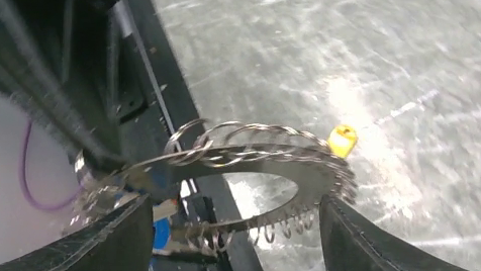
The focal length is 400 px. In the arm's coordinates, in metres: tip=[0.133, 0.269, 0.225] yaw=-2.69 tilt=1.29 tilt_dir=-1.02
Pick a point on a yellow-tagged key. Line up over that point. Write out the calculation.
Yellow-tagged key: pixel (344, 139)
Where the gripper would land: (326, 269)
Gap right in the picture ≈ 0.025 m
Gap up in the picture ≈ 0.115 m
Picture right, in the arm's axes = (cos(yaw), sin(yaw)) = (cos(-2.69), sin(-2.69)) = (-0.900, -0.436)
Picture up, in the arm's axes = (-sin(yaw), cos(yaw)) = (0.436, -0.900)
Move = gap right × picture right + gap up × picture up = 0.025 × (-0.900, -0.436) + 0.115 × (0.436, -0.900) = (0.028, -0.114) m
Goal = tip + move = (0.133, 0.269) + (0.028, -0.114) = (0.161, 0.155) m
Length of the move = √(0.028² + (-0.114)²) = 0.117 m
Lined up already (within 0.02 m)? 0.117 ≥ 0.02, so no
